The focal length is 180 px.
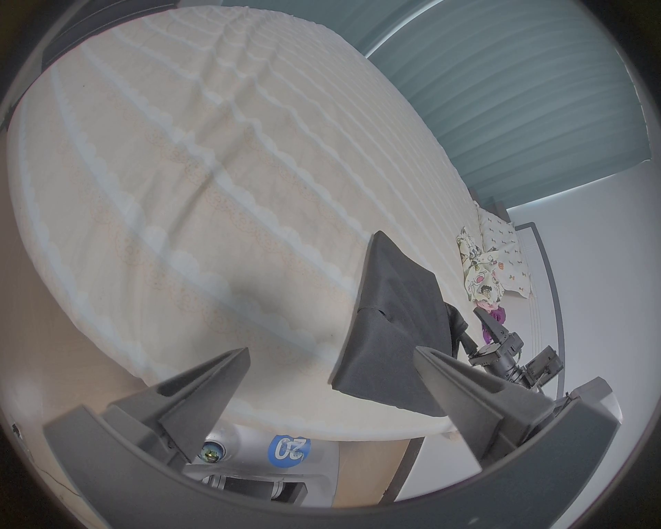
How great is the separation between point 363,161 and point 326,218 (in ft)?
0.514

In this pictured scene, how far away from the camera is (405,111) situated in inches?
24.35

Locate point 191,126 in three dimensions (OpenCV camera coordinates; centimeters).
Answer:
(-13.3, -13.3, 11.8)

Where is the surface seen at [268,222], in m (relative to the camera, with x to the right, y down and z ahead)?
(-0.056, -0.037, 0.156)

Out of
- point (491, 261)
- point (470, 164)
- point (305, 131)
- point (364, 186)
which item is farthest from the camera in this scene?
point (470, 164)

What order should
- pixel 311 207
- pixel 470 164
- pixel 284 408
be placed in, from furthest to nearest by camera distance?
pixel 470 164 → pixel 311 207 → pixel 284 408

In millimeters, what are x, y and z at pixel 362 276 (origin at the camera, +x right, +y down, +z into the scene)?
(40, 15, 215)

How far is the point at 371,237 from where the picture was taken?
242mm

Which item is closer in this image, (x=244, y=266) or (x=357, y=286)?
(x=244, y=266)

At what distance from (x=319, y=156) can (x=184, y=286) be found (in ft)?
0.702

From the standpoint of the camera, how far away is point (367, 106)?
362 mm

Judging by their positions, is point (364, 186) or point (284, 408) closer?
point (284, 408)

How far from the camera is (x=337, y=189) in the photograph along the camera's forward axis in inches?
8.73

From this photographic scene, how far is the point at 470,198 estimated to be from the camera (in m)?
1.032

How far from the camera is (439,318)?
28.5cm

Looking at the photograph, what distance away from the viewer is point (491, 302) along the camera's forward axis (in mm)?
486

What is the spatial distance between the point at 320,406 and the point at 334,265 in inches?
5.77

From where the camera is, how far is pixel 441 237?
425 mm

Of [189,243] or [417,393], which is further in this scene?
[417,393]

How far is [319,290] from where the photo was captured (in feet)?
0.574

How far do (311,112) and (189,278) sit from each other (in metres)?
0.284

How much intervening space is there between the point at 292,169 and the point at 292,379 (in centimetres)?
21.2

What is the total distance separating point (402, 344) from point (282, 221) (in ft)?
0.671
